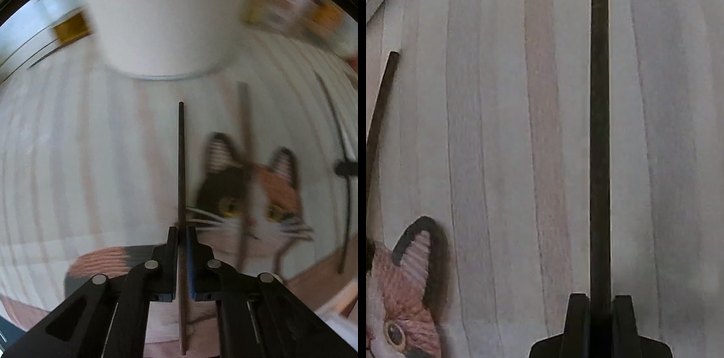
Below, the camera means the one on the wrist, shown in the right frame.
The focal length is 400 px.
(1) The spot at [370, 155] and the spot at [482, 219]: which is further from the camera?
Solution: The spot at [370, 155].
(2) What's nearer the camera in this picture, the spot at [674, 345] or the spot at [463, 240]?
Solution: The spot at [674, 345].
(3) Compute the depth of the spot at [670, 0] in camera coordinates. Roughly is fine.
Solution: 10 centimetres.
(4) From where this photo was taken, how far away is the spot at [560, 192]? Roughly is fine.
Solution: 12 centimetres.
(5) At what distance from the camera does the spot at [616, 176] appear? Roughly is fine.
Solution: 11 centimetres.
